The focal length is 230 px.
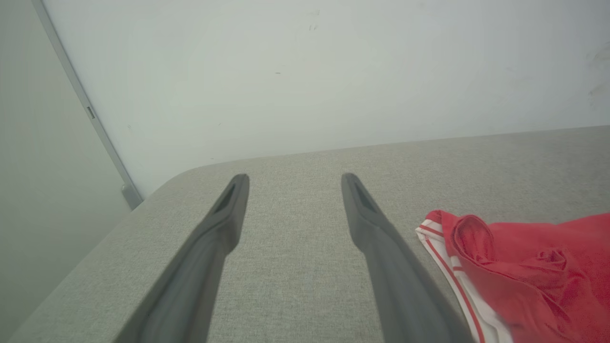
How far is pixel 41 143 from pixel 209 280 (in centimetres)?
83.0

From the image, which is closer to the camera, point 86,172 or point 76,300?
point 76,300

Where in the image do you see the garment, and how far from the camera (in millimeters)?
(524,271), 164 millimeters

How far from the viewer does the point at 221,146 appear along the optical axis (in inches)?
30.17

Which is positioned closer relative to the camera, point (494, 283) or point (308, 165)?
point (494, 283)

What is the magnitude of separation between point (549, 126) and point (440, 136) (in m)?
0.311

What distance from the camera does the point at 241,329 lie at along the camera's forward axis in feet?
0.688

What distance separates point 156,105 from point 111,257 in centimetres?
52.9

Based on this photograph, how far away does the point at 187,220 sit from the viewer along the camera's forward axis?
365 millimetres

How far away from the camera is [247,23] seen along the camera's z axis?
586 millimetres

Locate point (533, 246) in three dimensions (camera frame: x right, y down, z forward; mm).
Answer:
(196, 71, 191)

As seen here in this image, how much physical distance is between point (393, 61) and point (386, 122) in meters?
0.164

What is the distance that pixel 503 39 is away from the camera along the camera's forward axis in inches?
21.97

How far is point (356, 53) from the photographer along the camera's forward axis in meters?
0.599

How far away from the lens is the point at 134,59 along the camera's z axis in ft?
2.121

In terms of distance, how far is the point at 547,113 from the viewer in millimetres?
628

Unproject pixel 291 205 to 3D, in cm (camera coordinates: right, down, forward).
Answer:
(-1.8, 6.2, 34.9)

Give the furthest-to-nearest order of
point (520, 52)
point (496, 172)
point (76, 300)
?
point (520, 52) > point (496, 172) > point (76, 300)
